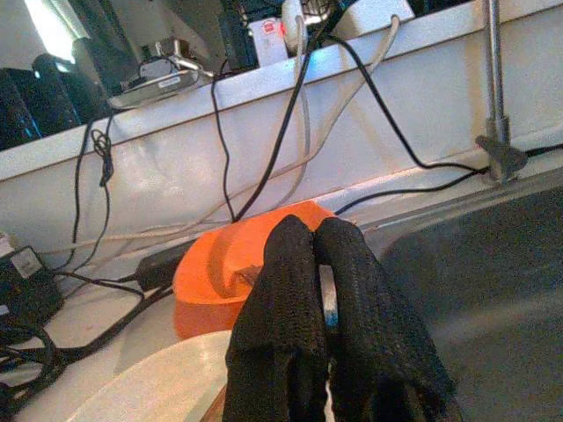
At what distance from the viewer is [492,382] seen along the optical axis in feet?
1.351

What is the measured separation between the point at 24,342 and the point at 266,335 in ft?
1.624

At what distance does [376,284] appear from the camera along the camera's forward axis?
0.070m

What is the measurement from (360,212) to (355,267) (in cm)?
45.9

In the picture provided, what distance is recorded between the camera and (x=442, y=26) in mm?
450

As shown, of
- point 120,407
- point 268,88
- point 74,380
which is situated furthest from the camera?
point 268,88

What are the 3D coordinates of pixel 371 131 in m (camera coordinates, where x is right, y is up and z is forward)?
(0.123, 0.114, 0.505)

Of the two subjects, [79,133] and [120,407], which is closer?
[120,407]

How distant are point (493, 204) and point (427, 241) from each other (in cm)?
9.6

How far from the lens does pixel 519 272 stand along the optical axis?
1.560 ft

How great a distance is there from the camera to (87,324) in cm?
44.5

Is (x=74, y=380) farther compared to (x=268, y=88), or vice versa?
(x=268, y=88)

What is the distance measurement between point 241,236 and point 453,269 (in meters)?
0.281

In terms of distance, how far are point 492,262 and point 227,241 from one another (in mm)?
350

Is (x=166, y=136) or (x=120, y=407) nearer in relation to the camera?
(x=120, y=407)

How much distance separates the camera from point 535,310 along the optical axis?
0.479 meters

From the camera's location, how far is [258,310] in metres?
0.068

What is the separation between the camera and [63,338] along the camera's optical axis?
0.430 m

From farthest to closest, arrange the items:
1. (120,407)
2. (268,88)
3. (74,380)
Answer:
(268,88)
(74,380)
(120,407)

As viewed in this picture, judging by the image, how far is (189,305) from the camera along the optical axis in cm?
34.4

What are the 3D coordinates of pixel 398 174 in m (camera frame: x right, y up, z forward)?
(0.168, 0.055, 0.524)

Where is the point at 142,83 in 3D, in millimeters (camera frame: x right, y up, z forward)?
(-175, 157, 429)

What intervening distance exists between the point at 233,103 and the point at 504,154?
0.349m
